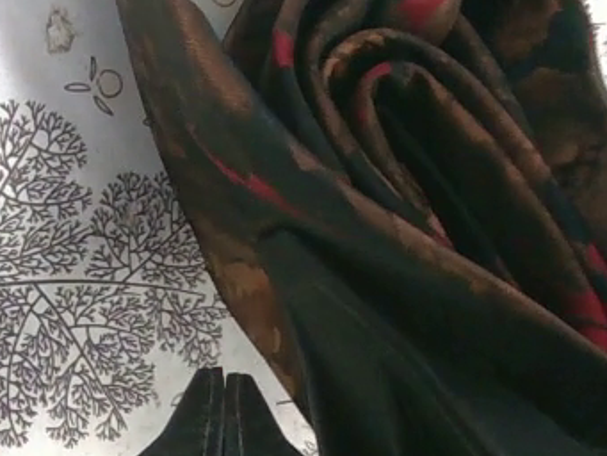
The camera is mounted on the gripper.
the point at (31, 193) range from camera (mm) = 142
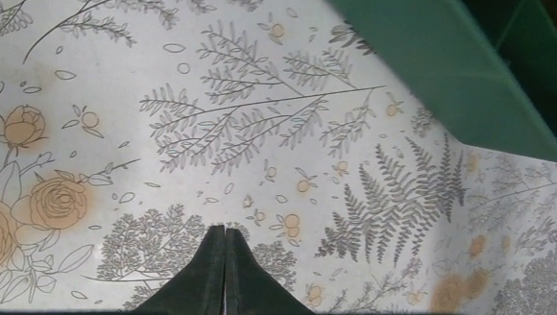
the point at (36, 244) range from camera (mm) = 187
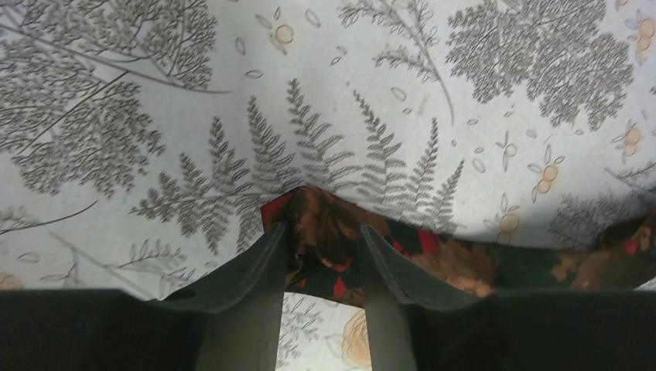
the point at (551, 90) range from camera (mm) = 178
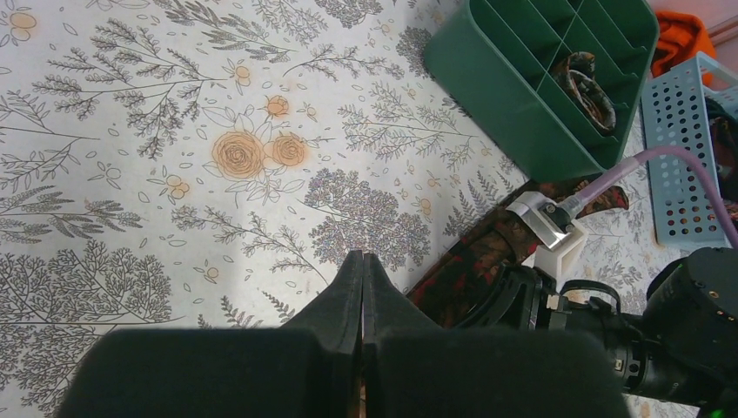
the point at (441, 193) range from camera (mm) = 381
